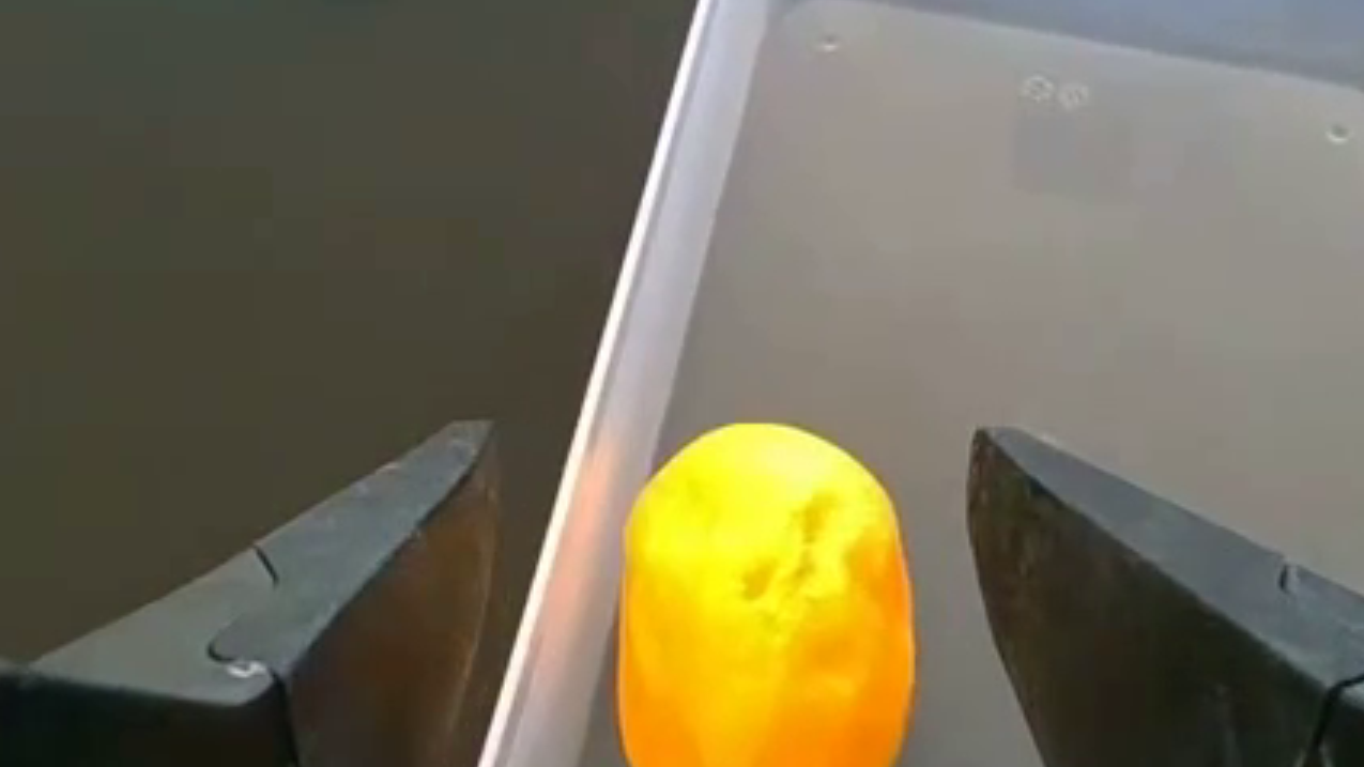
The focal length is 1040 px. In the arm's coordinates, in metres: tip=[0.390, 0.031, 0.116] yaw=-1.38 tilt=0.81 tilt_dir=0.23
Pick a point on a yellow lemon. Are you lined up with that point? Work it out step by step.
Yellow lemon: at (768, 640)
Spot straight below the gripper: (726, 598)
Error right in the picture ~ 0.007 m
Error up in the picture ~ -0.006 m
Picture right, in the arm's axes = (cos(yaw), sin(yaw)) = (cos(-1.38), sin(-1.38)) = (0.190, -0.982)
Picture up, in the arm's axes = (-sin(yaw), cos(yaw)) = (0.982, 0.190)
Move = error right * picture right + error up * picture up = 0.007 * (0.190, -0.982) + (-0.006) * (0.982, 0.190) = (-0.005, -0.008) m
Target = tip + move = (0.390, 0.031) + (-0.005, -0.008) = (0.385, 0.023) m
Distance to move = sqrt((-0.005)**2 + (-0.008)**2) = 0.009 m
Lined up (within 0.02 m)? 0.009 < 0.02, so yes
